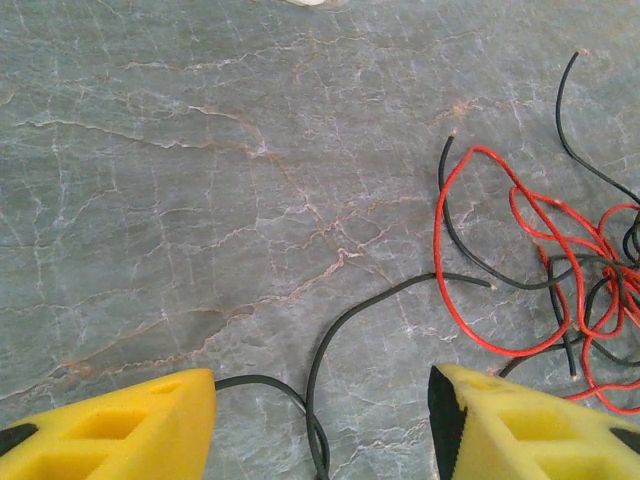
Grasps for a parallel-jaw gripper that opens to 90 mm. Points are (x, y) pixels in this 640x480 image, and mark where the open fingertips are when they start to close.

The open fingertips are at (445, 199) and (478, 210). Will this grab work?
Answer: No

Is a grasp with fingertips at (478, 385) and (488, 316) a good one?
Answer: Yes

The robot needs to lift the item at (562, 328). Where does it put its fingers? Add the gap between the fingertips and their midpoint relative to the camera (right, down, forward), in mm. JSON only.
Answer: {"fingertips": [[414, 243], [450, 249]], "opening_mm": 26, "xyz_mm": [67, 3, 225]}

